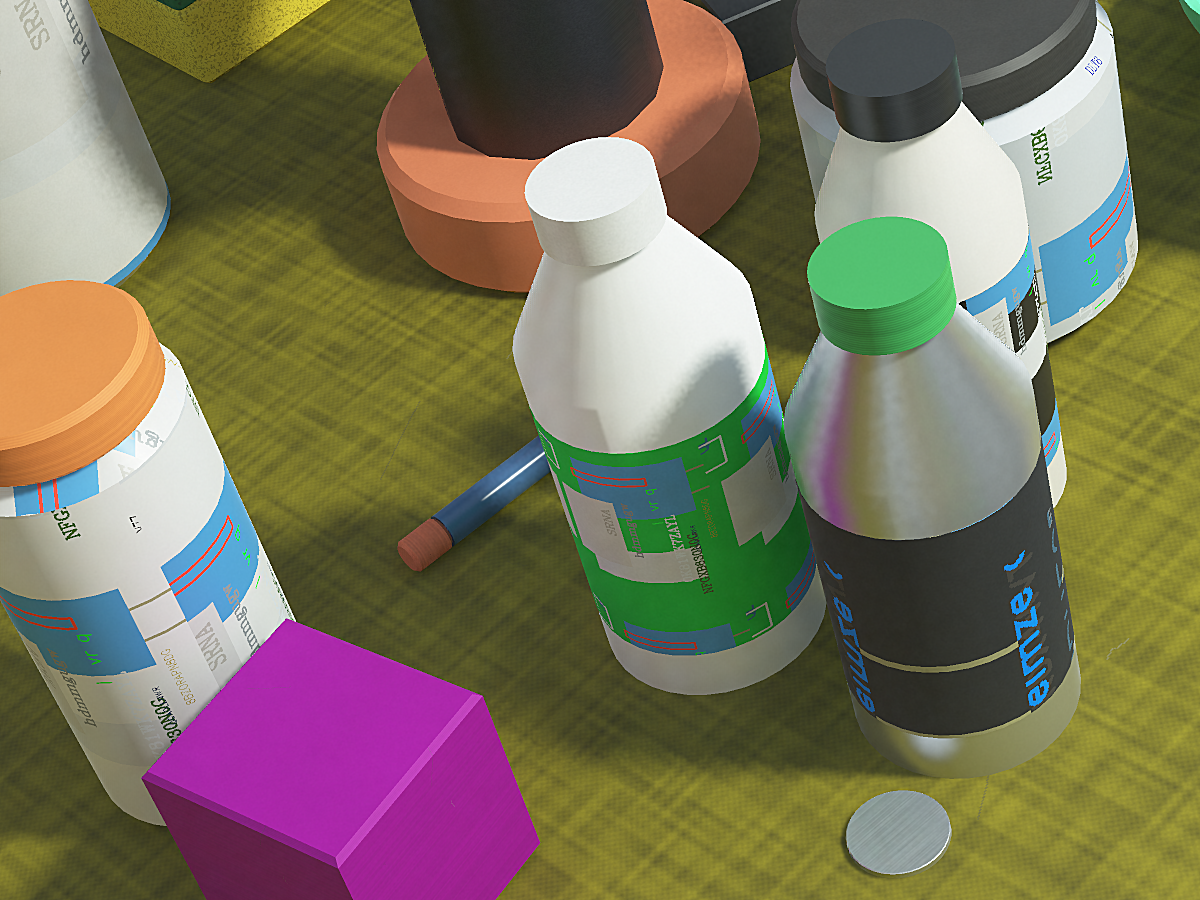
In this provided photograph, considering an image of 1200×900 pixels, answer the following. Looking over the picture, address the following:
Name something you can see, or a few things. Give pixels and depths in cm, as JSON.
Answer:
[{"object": "bottle", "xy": [929, 511], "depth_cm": 57.6}]

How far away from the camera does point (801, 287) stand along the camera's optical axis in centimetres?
78.2

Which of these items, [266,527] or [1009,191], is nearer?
[1009,191]

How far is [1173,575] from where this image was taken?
2.191 ft

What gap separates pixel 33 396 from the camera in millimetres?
598

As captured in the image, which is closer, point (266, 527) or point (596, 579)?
point (596, 579)

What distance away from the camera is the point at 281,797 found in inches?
23.77

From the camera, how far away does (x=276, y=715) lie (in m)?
0.623

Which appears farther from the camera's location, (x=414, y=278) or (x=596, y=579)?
(x=414, y=278)

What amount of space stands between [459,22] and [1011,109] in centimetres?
17.3

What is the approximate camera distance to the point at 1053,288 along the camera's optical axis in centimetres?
72.0

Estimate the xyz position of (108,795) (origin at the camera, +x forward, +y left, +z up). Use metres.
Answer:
(0.697, 0.128, -0.090)

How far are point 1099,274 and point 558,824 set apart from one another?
0.214 metres

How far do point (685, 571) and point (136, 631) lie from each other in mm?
131

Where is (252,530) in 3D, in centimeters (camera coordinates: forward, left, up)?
(65.5, 8.5, -2.0)

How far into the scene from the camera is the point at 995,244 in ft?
2.067

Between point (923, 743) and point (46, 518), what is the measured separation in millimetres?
210

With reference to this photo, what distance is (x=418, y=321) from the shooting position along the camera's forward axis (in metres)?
0.812
